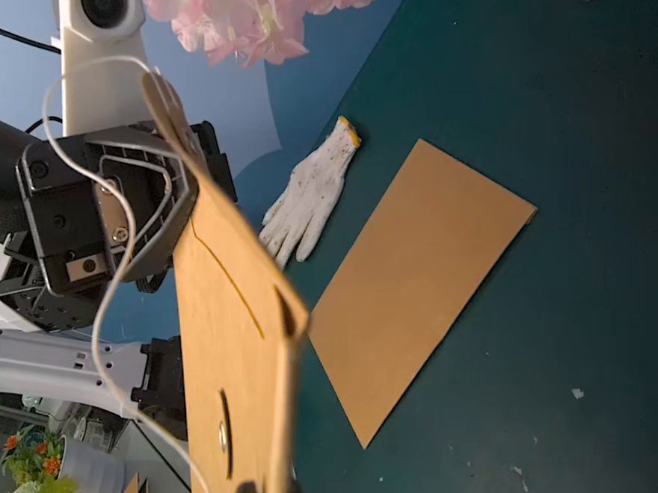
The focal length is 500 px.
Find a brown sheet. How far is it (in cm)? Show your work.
Location: (444, 225)
Endpoints: (330, 380), (478, 174)
Size in pixels = √((478 − 330)² + (380 − 174)²) = 254 px
Physical size ≈ 23.3 cm
Depth = focal length × physical size / size in pixels = 500 × 23.3 / 254 = 45.9 cm
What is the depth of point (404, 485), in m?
0.391
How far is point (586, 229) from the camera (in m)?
0.342
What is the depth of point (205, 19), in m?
0.284
